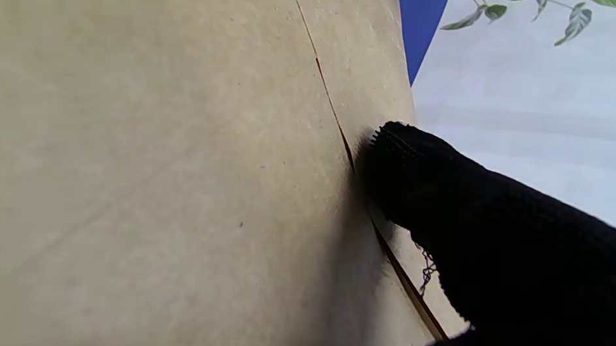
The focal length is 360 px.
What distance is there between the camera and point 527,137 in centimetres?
48.8

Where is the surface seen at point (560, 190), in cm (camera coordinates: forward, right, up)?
(43.2, 32.1, -2.2)

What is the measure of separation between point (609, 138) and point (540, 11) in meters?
0.330

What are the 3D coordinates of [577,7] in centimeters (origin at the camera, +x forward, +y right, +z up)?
(61.9, 49.9, 30.7)

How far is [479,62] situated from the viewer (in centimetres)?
60.8

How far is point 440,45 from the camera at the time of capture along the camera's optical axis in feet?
2.197

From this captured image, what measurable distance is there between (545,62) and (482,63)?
3.82 inches

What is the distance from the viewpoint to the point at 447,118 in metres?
0.556

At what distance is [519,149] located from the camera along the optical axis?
48.2 cm

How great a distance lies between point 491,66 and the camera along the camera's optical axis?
595mm

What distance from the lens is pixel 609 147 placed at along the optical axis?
44.1 cm

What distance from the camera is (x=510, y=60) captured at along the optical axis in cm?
58.8

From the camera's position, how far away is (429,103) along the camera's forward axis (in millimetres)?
585

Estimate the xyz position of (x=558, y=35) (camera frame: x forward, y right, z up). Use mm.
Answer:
(589, 438, 241)
